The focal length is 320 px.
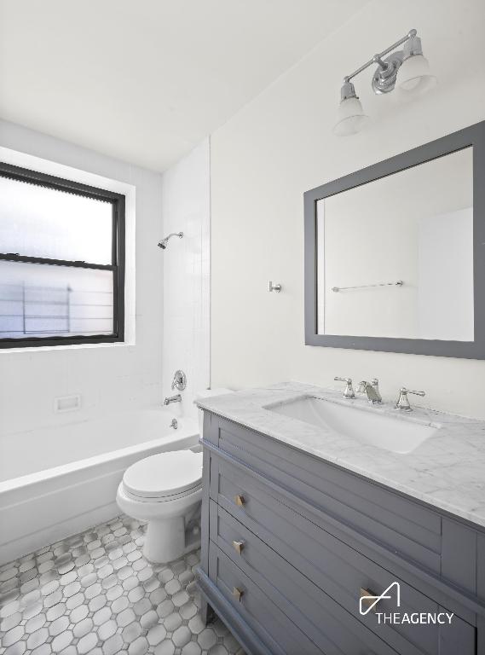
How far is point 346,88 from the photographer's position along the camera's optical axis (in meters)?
1.24

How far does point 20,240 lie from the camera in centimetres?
244

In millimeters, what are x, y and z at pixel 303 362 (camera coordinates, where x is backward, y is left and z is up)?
(-1652, -313, -183)

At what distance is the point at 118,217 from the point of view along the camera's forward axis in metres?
2.89

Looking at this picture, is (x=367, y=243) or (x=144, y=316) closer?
(x=367, y=243)

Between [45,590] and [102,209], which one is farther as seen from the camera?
[102,209]

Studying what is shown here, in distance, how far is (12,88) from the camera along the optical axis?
187 cm

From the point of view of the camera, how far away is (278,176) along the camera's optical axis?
1.77 metres

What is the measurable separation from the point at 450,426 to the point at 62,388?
8.20 ft

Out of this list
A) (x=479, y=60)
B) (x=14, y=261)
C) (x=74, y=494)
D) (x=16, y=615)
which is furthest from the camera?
(x=14, y=261)

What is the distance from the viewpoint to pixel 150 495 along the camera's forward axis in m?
1.47

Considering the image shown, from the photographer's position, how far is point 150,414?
8.99ft

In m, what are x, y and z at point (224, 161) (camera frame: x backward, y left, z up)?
(-2.17, 0.12, 1.12)

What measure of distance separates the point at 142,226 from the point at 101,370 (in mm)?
1300

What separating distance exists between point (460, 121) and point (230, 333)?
1524 mm

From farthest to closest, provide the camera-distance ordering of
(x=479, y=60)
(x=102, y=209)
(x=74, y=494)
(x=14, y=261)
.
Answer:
(x=102, y=209) → (x=14, y=261) → (x=74, y=494) → (x=479, y=60)

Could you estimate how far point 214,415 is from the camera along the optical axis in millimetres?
1229

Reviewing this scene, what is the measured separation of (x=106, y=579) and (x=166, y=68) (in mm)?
2599

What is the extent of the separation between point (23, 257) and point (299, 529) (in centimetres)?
262

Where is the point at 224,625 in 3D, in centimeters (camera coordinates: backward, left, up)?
(-130, 7, -121)

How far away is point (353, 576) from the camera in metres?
0.77

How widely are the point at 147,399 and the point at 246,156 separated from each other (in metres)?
2.15

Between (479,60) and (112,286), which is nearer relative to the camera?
(479,60)
